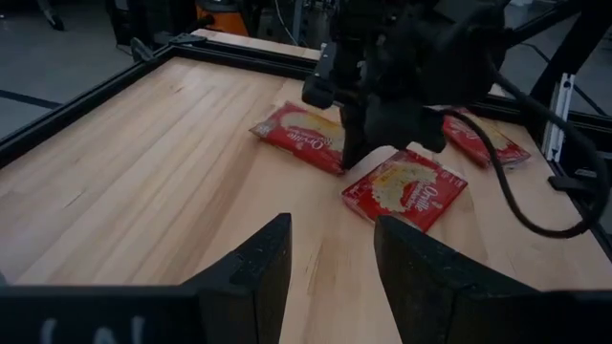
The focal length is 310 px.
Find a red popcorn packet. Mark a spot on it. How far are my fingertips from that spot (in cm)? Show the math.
Where the fingertips would meet: pixel (336, 229), depth ~ 11.0 cm
Red popcorn packet: pixel (411, 187), depth ~ 40.8 cm
Ahead = object depth - fingertip depth = 40.8 - 11.0 = 29.8 cm
Right of the fingertips ~ 12.7 cm
Down from the fingertips ~ -0.3 cm
Distance = sqrt(ahead**2 + right**2 + down**2) = sqrt(29.8**2 + 12.7**2 + (-0.3)**2) = 32.4 cm
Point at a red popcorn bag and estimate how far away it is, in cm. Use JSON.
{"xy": [460, 134], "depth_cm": 53.3}
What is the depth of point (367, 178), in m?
0.412
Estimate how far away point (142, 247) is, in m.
0.312
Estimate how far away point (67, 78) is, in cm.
247.7
